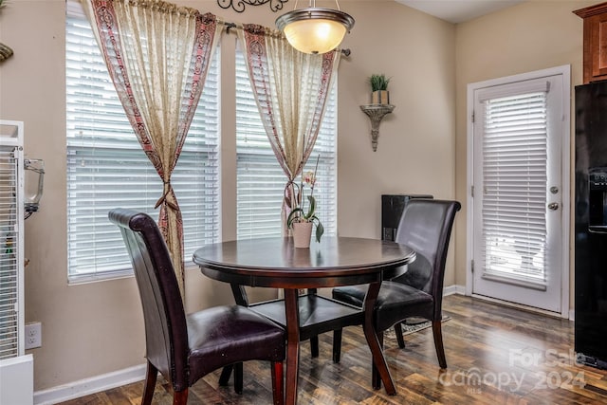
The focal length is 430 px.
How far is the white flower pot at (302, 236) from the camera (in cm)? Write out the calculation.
Edge pixels: (304, 220), (304, 248)
Real size ≈ 15.6 cm
Size in the image = 248 − 220 = 28 px
Depth = focal length × real size ÷ size in the image = 430 × 15.6 ÷ 28 = 239.6 cm
